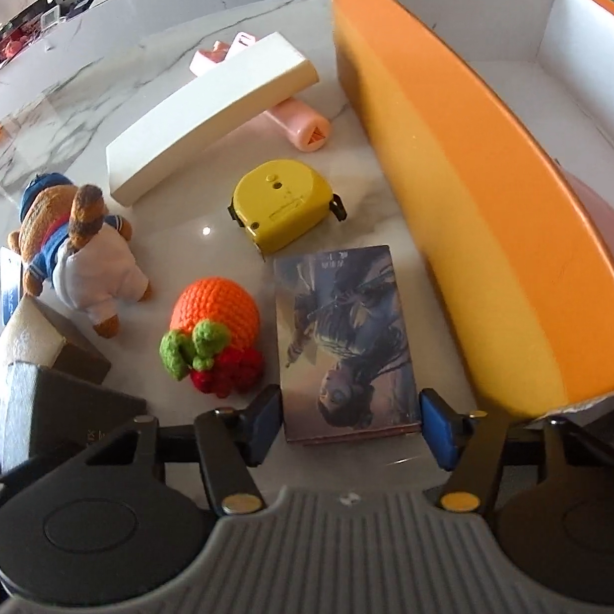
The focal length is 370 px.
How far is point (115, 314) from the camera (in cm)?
17.4
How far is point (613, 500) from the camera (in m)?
0.05
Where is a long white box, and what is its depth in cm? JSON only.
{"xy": [210, 117], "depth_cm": 19.5}
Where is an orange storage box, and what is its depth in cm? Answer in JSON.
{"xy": [483, 212], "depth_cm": 11.4}
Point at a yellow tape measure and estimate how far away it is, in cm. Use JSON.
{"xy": [284, 204], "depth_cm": 19.4}
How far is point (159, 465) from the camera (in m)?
0.07
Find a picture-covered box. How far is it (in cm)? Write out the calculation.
Position in the image: (346, 336)
Edges: (278, 351), (407, 338)
Size in the image = sqrt((407 - 278)**2 + (351 - 338)**2) = 130 px
Physical size ~ 5.6 cm
Distance = focal length * physical size / size in the image = 370 * 5.6 / 130 = 15.9 cm
